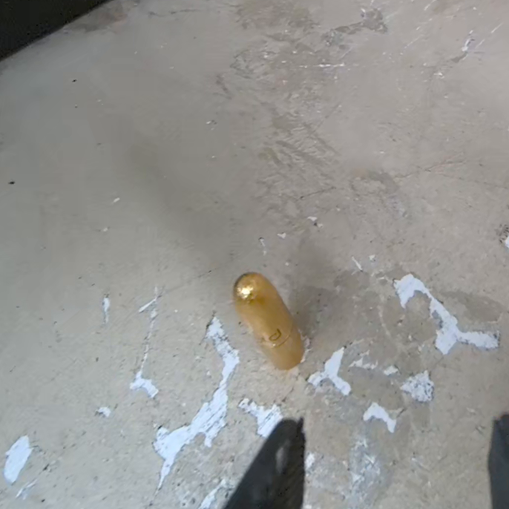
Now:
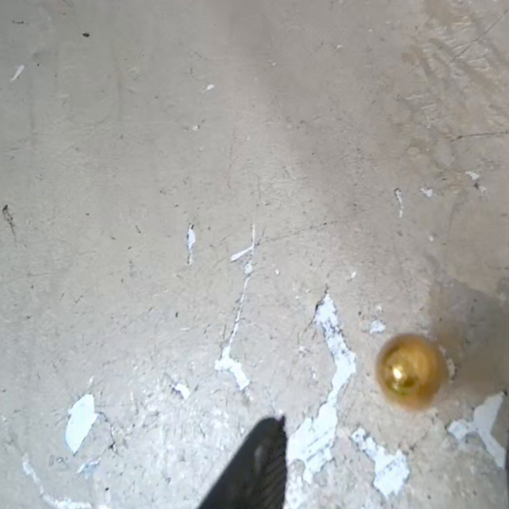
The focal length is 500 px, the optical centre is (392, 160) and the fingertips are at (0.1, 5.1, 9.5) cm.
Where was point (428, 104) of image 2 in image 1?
[278, 181]
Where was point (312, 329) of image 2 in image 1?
[205, 342]
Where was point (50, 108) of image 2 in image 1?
out of view
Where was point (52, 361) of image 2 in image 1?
out of view
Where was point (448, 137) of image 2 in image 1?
[294, 198]
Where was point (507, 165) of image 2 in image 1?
[334, 208]
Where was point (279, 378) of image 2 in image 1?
[181, 381]
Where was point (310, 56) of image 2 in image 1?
[192, 166]
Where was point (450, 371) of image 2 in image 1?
[306, 343]
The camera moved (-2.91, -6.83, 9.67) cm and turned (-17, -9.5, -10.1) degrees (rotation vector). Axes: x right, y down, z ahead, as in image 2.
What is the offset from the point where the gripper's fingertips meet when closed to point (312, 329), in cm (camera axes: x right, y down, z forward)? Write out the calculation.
In image 1: (205, 342)
Lens distortion: small
Corrected for the turn = (205, 342) rotated by (17, 9.5, 10.1) degrees = (288, 157)
Parallax in y = 157 − 329 = -172 px
Pixels from centre = 157 − 160 = -3 px
Depth = (focal length × move down − pixels from centre × move ahead) / parallax = (500 × (-6.83) − (-3) × 9.67) / (-172) = (-3415 − (-29.01)) / (-172) = -3385.99 / (-172) = 19.7 cm
Right of the camera ≈ -3.1 cm
Down from the camera ≈ 6.2 cm
Offset = (right, down, depth) − fingertips = (-3.1, 6.2, 19.7) − (0.1, 5.1, 9.5) = (-3.2, 1.1, 10.2) cm
Would closing now pinch that exact spot? no
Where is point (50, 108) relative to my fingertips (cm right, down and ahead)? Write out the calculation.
In image 1: out of view, so can't triangulate
Depth by eye ≈ 24.3 cm
Right of the camera ≈ -16.7 cm
Down from the camera ≈ -2.3 cm
Offset = (right, down, depth) − fingertips = (-16.7, -2.3, 24.3) − (0.1, 5.1, 9.5) = (-16.8, -7.4, 14.8) cm
Would closing now pinch that exact spot? no
